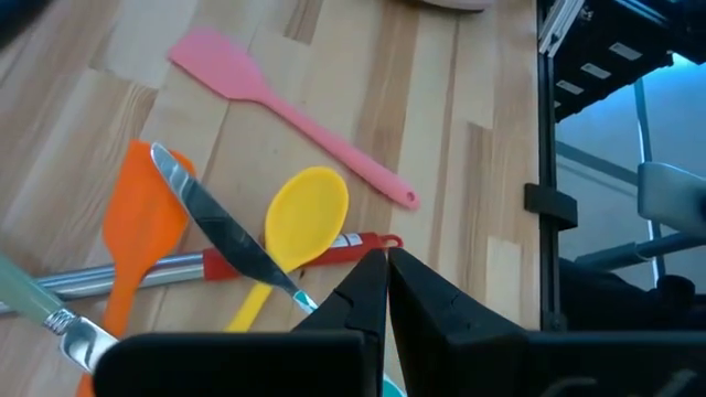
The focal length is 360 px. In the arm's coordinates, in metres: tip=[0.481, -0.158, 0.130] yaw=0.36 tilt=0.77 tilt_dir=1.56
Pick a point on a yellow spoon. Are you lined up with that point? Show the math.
Yellow spoon: at (307, 210)
Where the gripper would land if lowered straight down: (312, 298)
Offset right in the picture ≈ -0.006 m
Offset up in the picture ≈ 0.052 m
Picture right, in the arm's axes = (cos(yaw), sin(yaw)) = (cos(0.36), sin(0.36)) = (0.936, 0.352)
Picture up, in the arm's axes = (-sin(yaw), cos(yaw)) = (-0.352, 0.936)
Move = offset right × picture right + offset up × picture up = -0.006 × (0.936, 0.352) + 0.052 × (-0.352, 0.936) = (-0.024, 0.047) m
New position = tip + move = (0.481, -0.158) + (-0.024, 0.047) = (0.457, -0.111) m
Length of the move = √((-0.024)² + 0.047²) = 0.053 m
Lined up (within 0.02 m)? 0.053 ≥ 0.02, so no
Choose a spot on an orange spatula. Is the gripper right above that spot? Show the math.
Orange spatula: at (146, 220)
Where the gripper would land if lowered straight down: (312, 298)
Offset right in the picture ≈ -0.091 m
Offset up in the picture ≈ 0.036 m
Picture right, in the arm's axes = (cos(yaw), sin(yaw)) = (cos(0.36), sin(0.36)) = (0.936, 0.352)
Picture up, in the arm's axes = (-sin(yaw), cos(yaw)) = (-0.352, 0.936)
Move = offset right × picture right + offset up × picture up = -0.091 × (0.936, 0.352) + 0.036 × (-0.352, 0.936) = (-0.098, 0.002) m
New position = tip + move = (0.481, -0.158) + (-0.098, 0.002) = (0.383, -0.156) m
Length of the move = √((-0.098)² + 0.002²) = 0.098 m
Lined up (within 0.02 m)? 0.098 ≥ 0.02, so no
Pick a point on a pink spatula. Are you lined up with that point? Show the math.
Pink spatula: at (210, 56)
Where the gripper would land if lowered straight down: (312, 298)
Offset right in the picture ≈ -0.078 m
Offset up in the picture ≈ 0.168 m
Picture right, in the arm's axes = (cos(yaw), sin(yaw)) = (cos(0.36), sin(0.36)) = (0.936, 0.352)
Picture up, in the arm's axes = (-sin(yaw), cos(yaw)) = (-0.352, 0.936)
Move = offset right × picture right + offset up × picture up = -0.078 × (0.936, 0.352) + 0.168 × (-0.352, 0.936) = (-0.132, 0.130) m
New position = tip + move = (0.481, -0.158) + (-0.132, 0.130) = (0.349, -0.028) m
Length of the move = √((-0.132)² + 0.130²) = 0.185 m
Lined up (within 0.02 m)? 0.185 ≥ 0.02, so no
